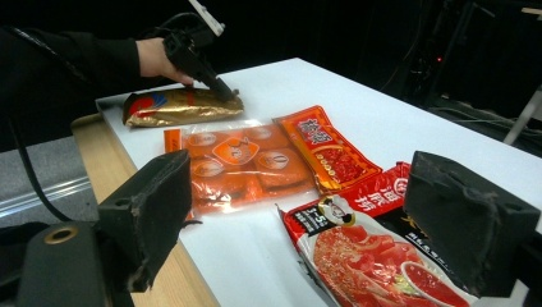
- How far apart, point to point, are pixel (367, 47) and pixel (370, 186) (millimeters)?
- Around 1361 mm
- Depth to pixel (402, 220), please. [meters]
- Around 0.282 m
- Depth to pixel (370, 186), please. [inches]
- Around 12.3 in
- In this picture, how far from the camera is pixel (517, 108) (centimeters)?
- Around 179.9 cm
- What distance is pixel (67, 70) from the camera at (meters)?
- Around 0.371 m
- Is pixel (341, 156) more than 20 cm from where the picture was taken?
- Yes
